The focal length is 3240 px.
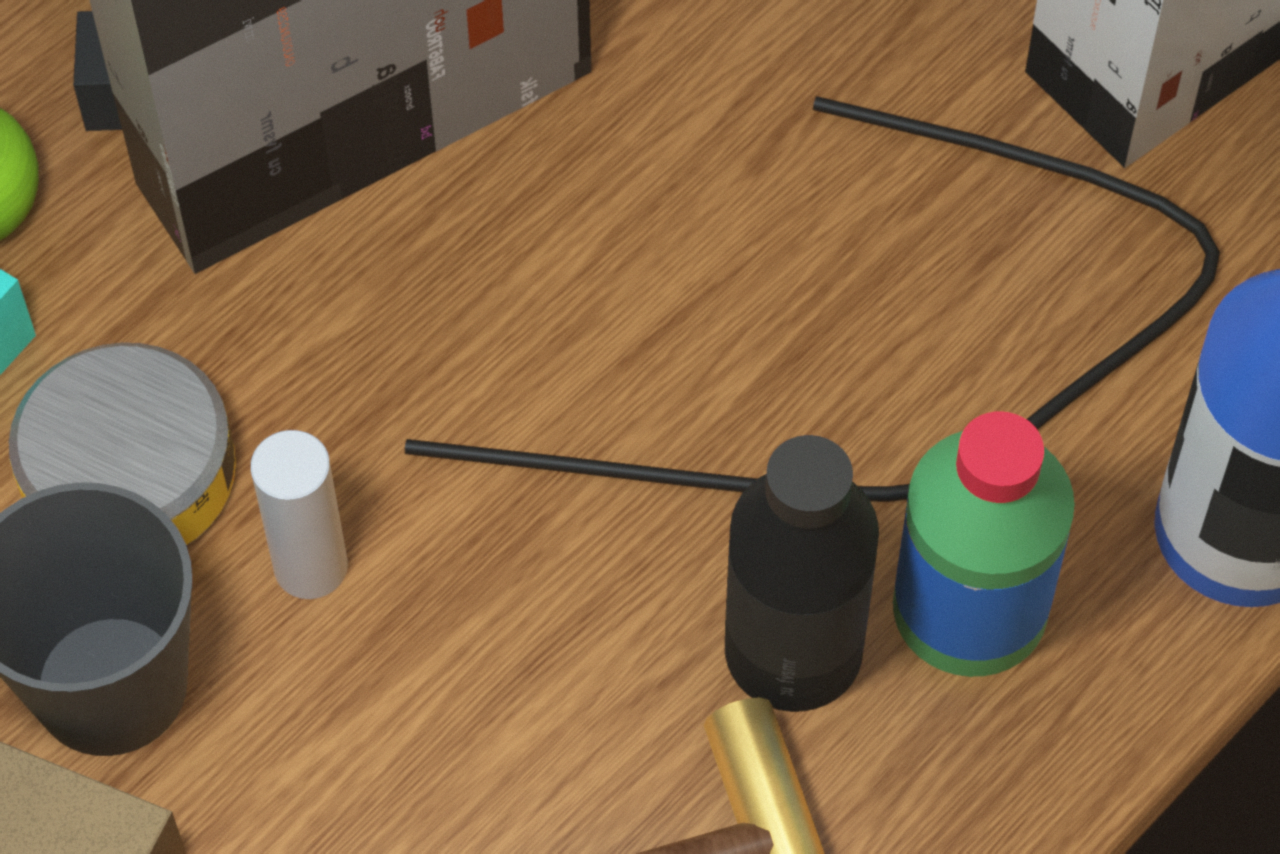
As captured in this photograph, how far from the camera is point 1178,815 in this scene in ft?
6.598

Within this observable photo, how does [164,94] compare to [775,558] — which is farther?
[164,94]

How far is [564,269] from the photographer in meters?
1.331

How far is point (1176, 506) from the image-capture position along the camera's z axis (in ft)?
4.041

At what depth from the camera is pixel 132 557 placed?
3.978 ft

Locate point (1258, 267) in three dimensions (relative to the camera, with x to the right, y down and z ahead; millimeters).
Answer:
(254, -65, 1330)

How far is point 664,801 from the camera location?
1.217m

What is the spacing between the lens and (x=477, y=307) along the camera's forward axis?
1.322 m

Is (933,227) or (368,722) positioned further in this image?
(933,227)

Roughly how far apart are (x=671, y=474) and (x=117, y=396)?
0.717ft

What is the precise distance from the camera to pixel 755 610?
1171 millimetres

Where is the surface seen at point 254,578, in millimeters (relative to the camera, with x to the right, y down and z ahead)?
(-150, 59, 1263)

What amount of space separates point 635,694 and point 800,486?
0.508 feet

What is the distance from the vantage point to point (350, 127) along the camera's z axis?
130.8 centimetres

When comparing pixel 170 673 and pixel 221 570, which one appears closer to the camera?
pixel 170 673

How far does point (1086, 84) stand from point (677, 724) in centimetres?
32.4

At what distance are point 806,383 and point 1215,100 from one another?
22.1 centimetres
